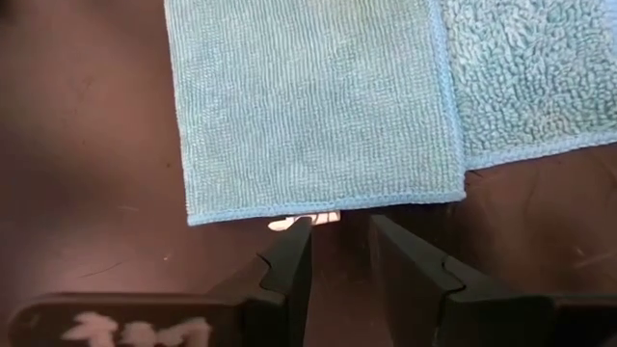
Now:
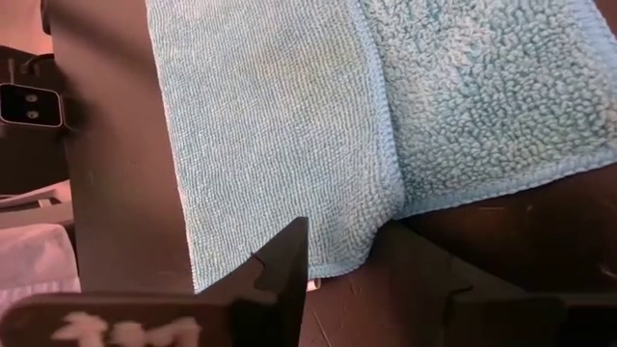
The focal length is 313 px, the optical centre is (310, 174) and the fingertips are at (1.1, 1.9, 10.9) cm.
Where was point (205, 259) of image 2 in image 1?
[207, 184]
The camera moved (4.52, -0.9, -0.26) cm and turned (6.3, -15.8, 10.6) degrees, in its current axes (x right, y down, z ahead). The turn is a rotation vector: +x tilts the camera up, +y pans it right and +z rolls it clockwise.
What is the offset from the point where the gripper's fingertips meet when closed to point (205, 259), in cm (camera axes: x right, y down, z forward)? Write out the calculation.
In image 1: (207, 184)
Lens distortion: small
Corrected for the turn = (207, 184) rotated by (-6.3, 15.8, -10.6) degrees = (302, 228)
Parallax in x = 302 - 205 = 97 px
Pixels from centre = 302 - 310 = -8 px
Depth = (focal length × move right - pixels from centre × move ahead) / parallax = (313 × 4.52 - (-8) × (-0.26)) / 97 = (1414.76 - 2.08) / 97 = 1412.68 / 97 = 14.6 cm
Right of the camera = (x - centre x) × depth / focal length = (205 - 310) × 14.6 / 313 = -4.9 cm
Down from the camera = (y - centre y) × depth / focal length = (259 - 174) × 14.6 / 313 = 4.0 cm
Offset = (right, down, depth) - fingertips = (-4.9, 4.0, 14.6) - (1.1, 1.9, 10.9) = (-6.0, 2.1, 3.7) cm
Between the fingers? no
